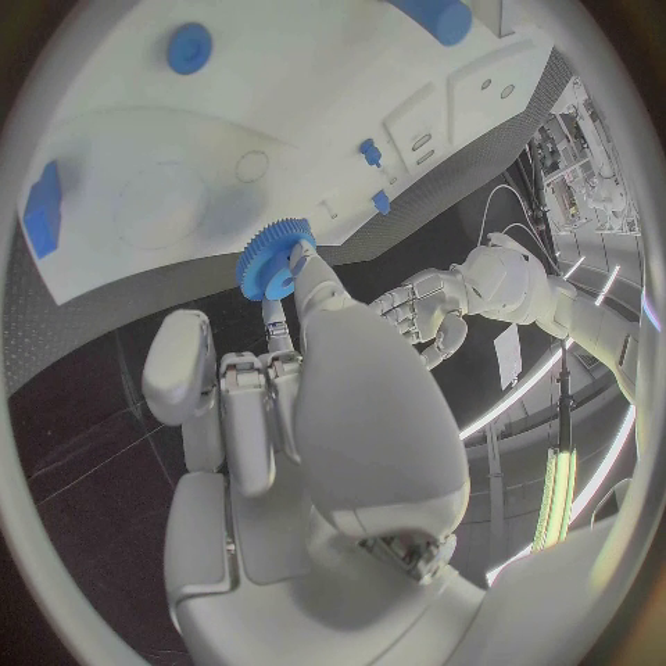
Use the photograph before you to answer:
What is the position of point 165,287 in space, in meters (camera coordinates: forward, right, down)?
(0.148, -0.165, -0.037)

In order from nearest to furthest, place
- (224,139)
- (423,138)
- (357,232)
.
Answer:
(224,139)
(423,138)
(357,232)

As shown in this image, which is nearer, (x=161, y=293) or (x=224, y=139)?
(x=224, y=139)

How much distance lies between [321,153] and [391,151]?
0.088 meters

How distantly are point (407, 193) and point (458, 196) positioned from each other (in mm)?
329

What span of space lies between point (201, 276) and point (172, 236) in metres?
0.081

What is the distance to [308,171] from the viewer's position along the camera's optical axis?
133 millimetres

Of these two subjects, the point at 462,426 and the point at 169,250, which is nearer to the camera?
the point at 169,250

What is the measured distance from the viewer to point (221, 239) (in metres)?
0.146

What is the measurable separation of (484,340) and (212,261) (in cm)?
122.1

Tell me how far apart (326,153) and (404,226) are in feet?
1.462

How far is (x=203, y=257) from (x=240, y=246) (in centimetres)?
4.1

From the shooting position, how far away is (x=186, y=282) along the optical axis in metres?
0.166

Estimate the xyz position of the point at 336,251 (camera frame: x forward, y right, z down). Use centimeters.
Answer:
(39.1, 2.2, -14.1)

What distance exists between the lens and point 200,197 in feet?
0.307

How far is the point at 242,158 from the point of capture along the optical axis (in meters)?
0.089

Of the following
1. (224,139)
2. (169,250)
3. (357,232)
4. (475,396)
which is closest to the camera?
(224,139)

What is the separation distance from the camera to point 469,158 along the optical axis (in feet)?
0.731

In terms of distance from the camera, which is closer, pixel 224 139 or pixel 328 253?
pixel 224 139

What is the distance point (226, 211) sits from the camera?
12.1 cm

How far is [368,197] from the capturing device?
23.0 centimetres

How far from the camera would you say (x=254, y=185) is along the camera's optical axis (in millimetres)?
116

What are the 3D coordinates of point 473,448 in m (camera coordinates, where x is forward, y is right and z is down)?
(1.893, 2.013, 1.270)
